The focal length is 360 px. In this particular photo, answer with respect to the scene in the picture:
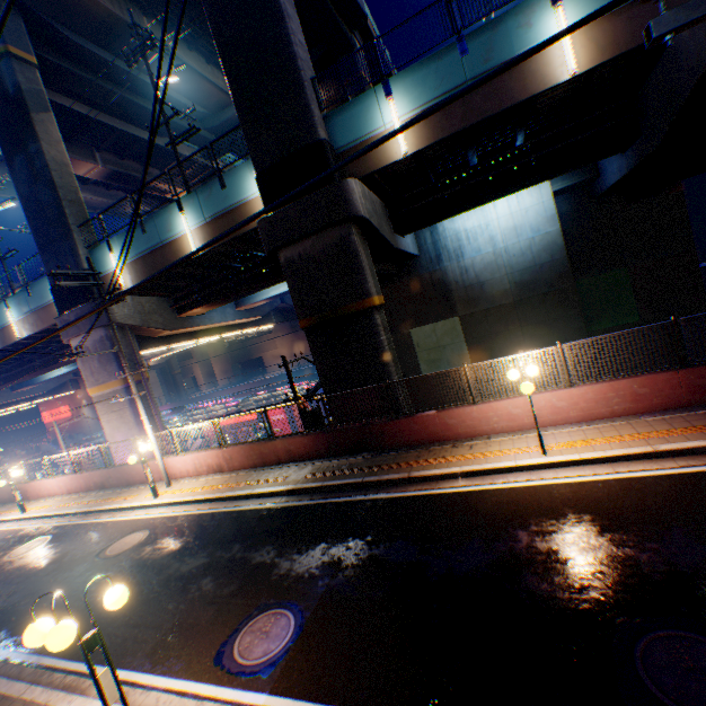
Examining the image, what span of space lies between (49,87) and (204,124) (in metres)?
10.9

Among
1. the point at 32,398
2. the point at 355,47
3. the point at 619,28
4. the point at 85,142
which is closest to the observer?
the point at 619,28

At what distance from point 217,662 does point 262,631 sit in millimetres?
778

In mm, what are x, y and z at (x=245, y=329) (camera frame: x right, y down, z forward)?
(-8842, -1886, 29458)

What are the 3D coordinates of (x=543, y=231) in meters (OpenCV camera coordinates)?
(9.92, -6.34, 18.98)

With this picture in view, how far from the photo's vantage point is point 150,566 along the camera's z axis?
375 inches

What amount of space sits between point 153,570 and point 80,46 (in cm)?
2754

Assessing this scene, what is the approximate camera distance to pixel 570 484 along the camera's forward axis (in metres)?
7.76

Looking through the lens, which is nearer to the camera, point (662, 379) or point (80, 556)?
point (662, 379)

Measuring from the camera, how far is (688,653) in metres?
4.10

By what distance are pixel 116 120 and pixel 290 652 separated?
37250 mm

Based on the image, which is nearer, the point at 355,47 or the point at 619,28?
the point at 619,28

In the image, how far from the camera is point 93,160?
29.7 meters

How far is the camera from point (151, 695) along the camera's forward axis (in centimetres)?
558

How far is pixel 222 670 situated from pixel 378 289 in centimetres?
1151

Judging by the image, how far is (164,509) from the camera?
13.4 meters

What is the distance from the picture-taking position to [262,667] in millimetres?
5520

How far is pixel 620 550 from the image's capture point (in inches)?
225

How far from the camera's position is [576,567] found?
5.64 m

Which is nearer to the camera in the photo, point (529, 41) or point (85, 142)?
point (529, 41)

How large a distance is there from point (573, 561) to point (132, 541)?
12234 mm

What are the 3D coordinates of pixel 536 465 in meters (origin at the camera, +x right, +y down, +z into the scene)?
(4.34, 2.67, 8.61)

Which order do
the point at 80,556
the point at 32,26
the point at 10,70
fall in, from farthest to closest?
the point at 32,26 → the point at 10,70 → the point at 80,556
